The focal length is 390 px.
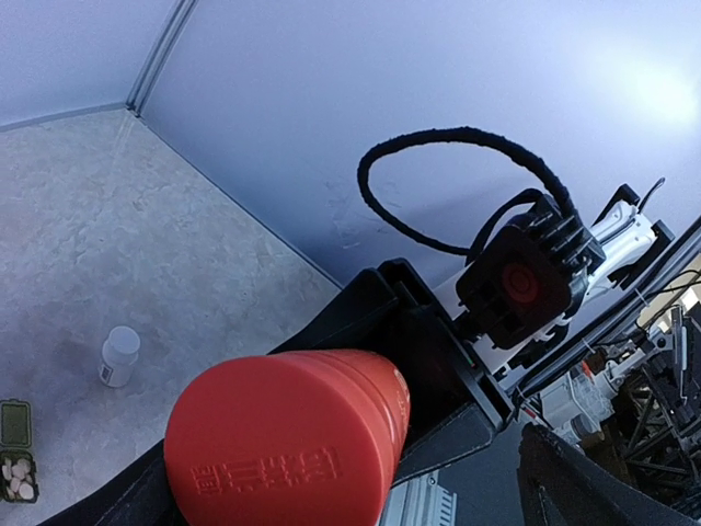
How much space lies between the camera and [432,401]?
0.164 meters

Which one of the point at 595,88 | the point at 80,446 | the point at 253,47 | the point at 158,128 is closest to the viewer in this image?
the point at 80,446

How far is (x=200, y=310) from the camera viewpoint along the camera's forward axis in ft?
1.437

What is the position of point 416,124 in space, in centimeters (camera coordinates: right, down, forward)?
(10.7, -23.0, 60.6)

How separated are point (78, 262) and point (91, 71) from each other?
39.8cm

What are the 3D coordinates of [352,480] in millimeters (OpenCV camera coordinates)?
(0, 40, 64)

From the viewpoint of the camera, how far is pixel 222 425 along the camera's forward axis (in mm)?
69

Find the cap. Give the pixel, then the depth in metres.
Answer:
[279, 444], 0.066 metres

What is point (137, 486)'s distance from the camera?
65mm

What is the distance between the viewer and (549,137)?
1.830ft

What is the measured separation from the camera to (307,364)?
0.243ft

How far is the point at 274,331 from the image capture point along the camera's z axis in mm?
492

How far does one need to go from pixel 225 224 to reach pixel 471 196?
1.340ft

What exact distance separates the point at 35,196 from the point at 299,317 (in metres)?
0.400

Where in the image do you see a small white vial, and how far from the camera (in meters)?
[117, 355], 0.276 meters

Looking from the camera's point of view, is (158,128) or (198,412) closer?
(198,412)

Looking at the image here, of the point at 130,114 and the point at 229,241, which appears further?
the point at 130,114

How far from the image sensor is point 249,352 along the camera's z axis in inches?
17.46

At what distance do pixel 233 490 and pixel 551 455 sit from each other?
0.233 feet
